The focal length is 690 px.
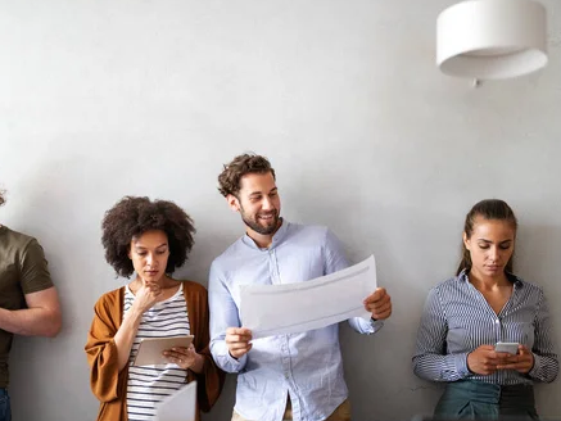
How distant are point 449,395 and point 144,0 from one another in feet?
7.54

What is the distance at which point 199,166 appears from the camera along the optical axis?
3.25 metres

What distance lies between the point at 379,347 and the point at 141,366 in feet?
3.45

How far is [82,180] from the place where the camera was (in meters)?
3.33

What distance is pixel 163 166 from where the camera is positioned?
3.28 metres

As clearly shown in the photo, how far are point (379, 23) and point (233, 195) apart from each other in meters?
1.05

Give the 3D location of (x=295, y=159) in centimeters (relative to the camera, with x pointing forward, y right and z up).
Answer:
(319, 7, 23)

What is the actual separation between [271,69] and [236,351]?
1.36 m

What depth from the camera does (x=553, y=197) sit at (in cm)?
307

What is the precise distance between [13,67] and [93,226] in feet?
3.01

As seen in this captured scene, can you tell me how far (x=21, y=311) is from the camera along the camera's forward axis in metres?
3.02

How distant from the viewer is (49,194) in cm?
335

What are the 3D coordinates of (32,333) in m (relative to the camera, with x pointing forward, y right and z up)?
(3.06, -1.12, -0.56)

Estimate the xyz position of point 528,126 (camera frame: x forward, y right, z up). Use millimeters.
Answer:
(3095, 1085, 369)

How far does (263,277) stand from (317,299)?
43cm

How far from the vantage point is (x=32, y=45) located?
341 centimetres

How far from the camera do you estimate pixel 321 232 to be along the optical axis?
292cm

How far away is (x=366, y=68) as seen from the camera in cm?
318
